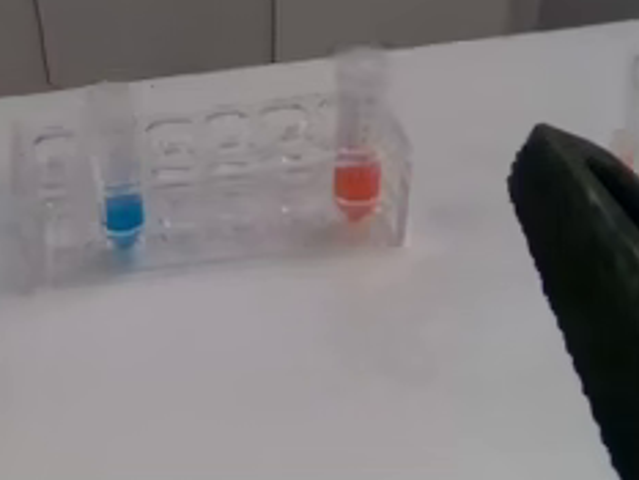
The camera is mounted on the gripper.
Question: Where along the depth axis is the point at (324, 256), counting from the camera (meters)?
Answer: Around 0.571 m.

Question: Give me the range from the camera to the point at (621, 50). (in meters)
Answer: I'd estimate 0.772 m.

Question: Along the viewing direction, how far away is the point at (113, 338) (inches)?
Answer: About 20.0 in from the camera.

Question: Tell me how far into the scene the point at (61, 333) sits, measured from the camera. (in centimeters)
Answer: Depth: 51.0 cm.

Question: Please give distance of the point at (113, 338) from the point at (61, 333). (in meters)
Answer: Looks like 0.032 m.

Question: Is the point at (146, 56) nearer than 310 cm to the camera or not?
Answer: Yes.

